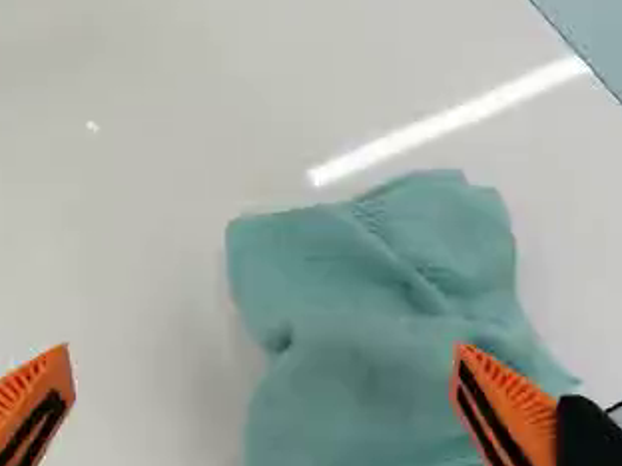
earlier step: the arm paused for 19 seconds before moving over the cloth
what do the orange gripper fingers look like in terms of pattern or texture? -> they have a row of ridges and black parts along them.
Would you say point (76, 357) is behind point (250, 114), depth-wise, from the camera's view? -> No
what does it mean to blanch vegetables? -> boil briefly, then cool in ice water
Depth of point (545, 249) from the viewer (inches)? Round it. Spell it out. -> Thirteen inches
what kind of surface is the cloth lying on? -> a shiny white surface
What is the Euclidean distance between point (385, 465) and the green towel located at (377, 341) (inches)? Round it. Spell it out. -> Three inches
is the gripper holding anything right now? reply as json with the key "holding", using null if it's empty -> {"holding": null}
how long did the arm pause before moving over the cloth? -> 19 seconds
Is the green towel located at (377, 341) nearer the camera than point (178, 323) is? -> Yes
